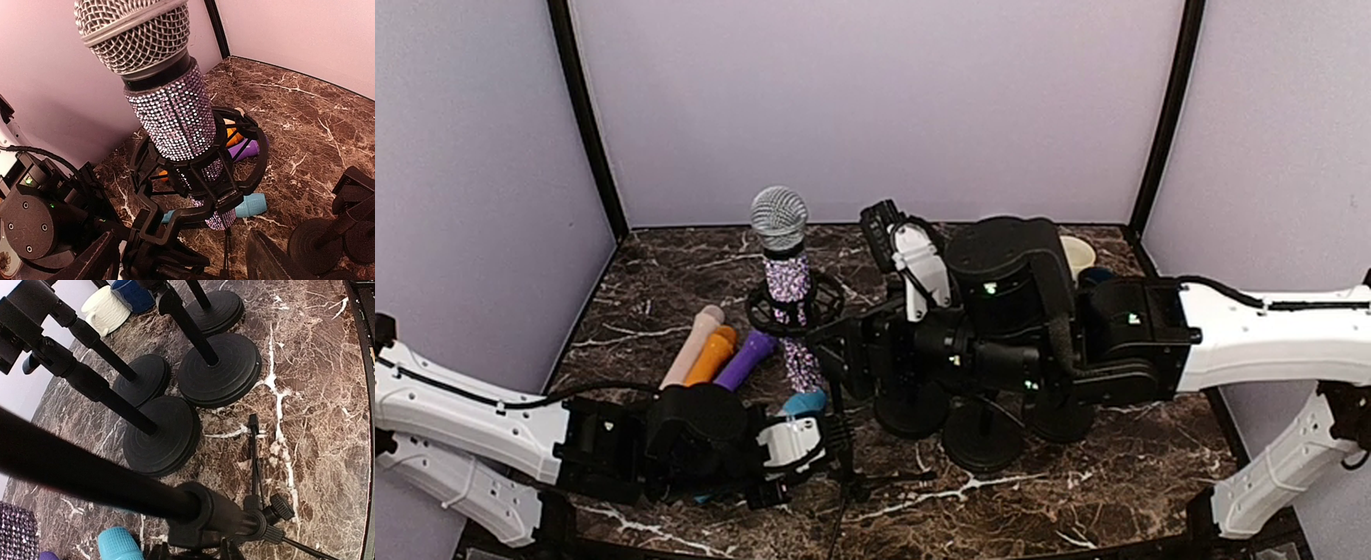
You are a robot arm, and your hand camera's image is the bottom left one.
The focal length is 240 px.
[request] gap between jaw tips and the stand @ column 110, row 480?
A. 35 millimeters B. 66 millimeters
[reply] B.
